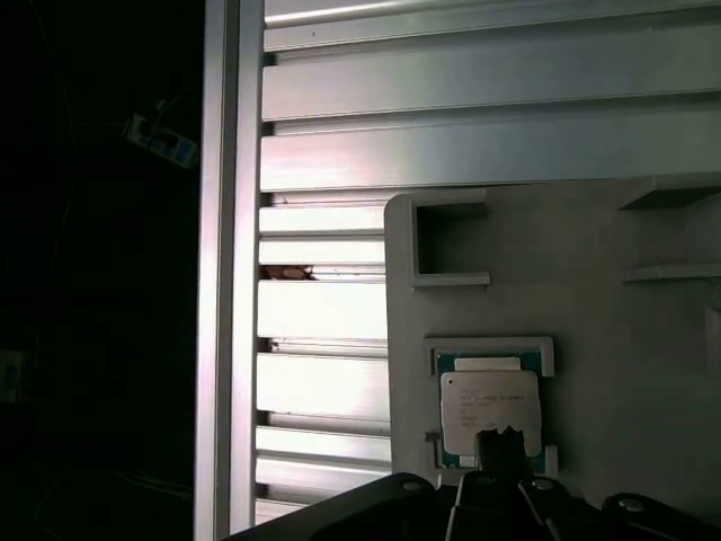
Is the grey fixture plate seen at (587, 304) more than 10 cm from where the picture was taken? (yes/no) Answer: yes
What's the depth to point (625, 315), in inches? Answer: 7.4 in from the camera.
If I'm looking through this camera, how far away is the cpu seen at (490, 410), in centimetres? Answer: About 19.0 cm from the camera.
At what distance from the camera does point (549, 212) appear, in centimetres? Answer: About 19.7 cm.
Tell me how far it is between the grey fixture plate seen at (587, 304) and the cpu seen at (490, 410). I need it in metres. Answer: Looks like 0.062 m.
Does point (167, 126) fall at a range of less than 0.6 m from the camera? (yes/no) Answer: no
